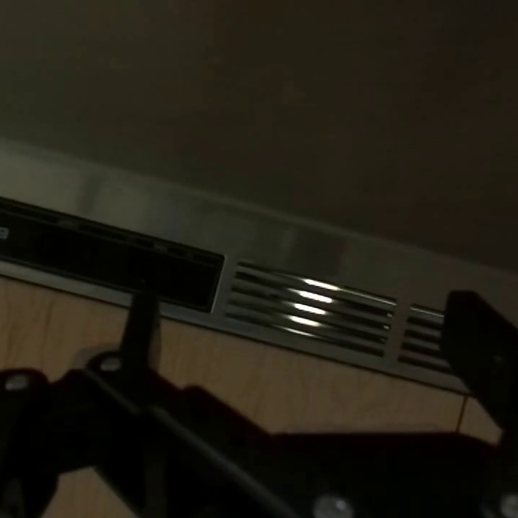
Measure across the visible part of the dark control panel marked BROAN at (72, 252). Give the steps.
Real span ≈ 2.9 cm
Edge pixels: (66, 276), (81, 218)
Apparent span = √((81 - 66)² + (276 - 218)²) = 60 px
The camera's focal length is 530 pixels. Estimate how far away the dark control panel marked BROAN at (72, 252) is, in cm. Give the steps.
Distance = focal length · real span / apparent span = 530 · 2.9 / 60 = 25.6 cm
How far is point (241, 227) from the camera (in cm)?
26.0
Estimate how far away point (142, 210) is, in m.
0.26
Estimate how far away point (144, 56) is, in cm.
17.5
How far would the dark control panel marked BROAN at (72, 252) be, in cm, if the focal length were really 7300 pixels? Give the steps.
Distance = focal length · real span / apparent span = 7300 · 2.9 / 60 = 352.8 cm
